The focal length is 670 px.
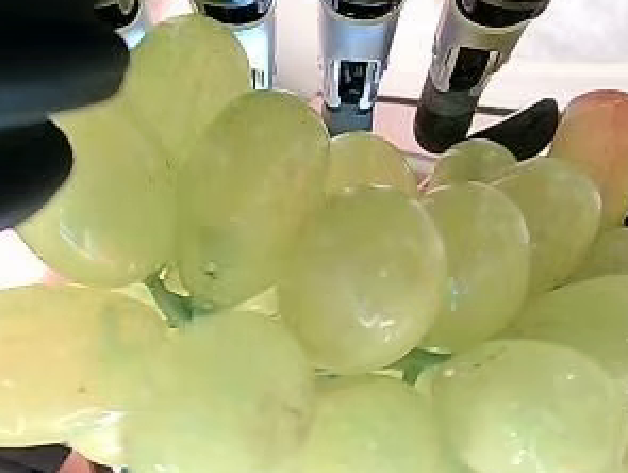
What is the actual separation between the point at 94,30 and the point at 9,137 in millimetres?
13

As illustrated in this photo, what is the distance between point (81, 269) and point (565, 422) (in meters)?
0.074

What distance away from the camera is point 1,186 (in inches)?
2.37

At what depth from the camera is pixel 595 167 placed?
167mm

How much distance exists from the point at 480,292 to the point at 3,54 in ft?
0.256

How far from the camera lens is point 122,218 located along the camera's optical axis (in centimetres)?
9.3

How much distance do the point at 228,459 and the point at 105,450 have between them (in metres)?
0.021

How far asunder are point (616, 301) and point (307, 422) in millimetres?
59

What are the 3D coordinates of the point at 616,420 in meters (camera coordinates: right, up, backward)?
(0.047, -0.029, -0.103)

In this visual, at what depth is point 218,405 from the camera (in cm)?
9.0

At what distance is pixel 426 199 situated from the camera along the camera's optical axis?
117 mm

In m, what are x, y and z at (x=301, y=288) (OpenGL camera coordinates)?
(-0.002, -0.008, -0.099)

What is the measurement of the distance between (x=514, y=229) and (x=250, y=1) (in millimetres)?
62

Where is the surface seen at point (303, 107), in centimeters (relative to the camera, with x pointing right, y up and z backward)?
(-0.2, 1.9, -10.6)

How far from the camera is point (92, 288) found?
0.095 metres

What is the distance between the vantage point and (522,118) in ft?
0.693

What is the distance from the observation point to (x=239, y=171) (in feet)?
0.321

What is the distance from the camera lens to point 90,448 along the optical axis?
0.322ft
